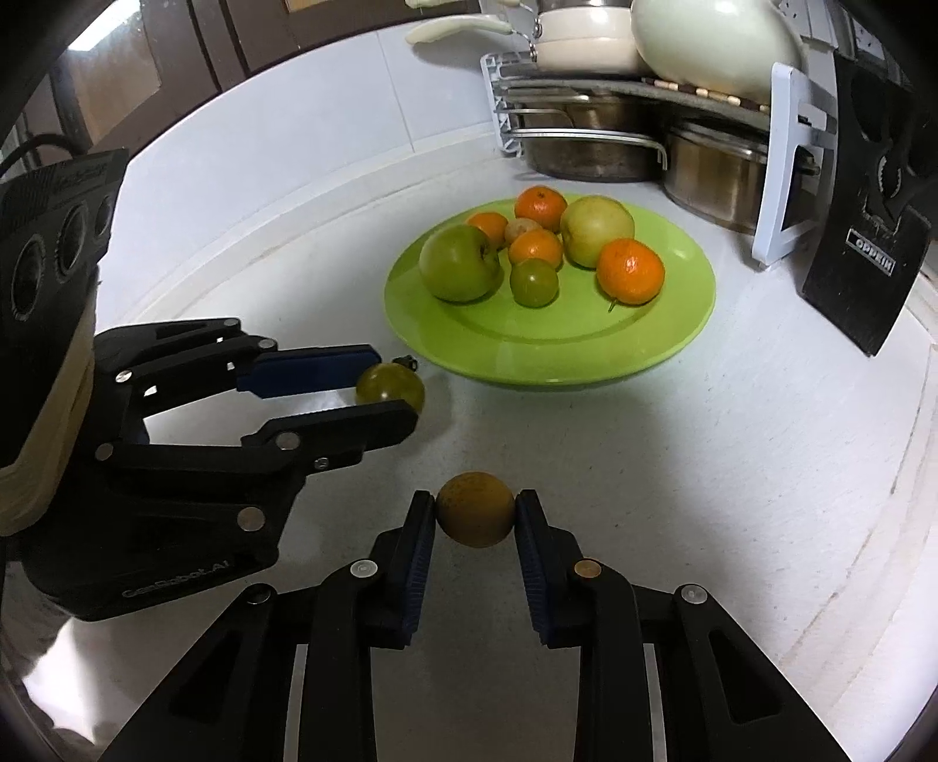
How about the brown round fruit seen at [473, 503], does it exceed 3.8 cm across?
no
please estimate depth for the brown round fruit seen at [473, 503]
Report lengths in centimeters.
approx. 10.8 cm
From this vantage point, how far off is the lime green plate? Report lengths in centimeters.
approx. 18.4 cm
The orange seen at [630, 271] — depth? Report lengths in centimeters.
approx. 17.3 cm
